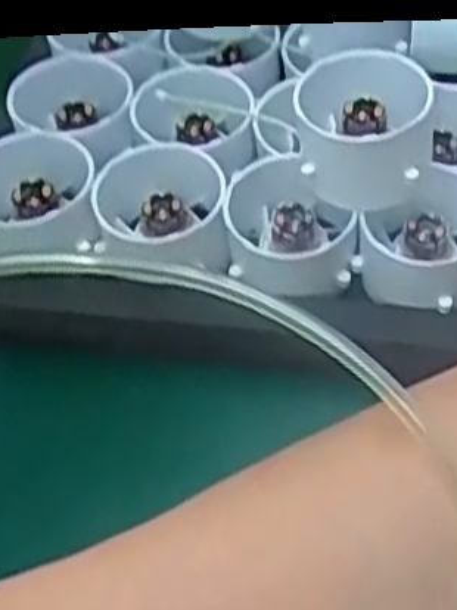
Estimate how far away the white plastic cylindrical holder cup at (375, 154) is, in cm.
38.4
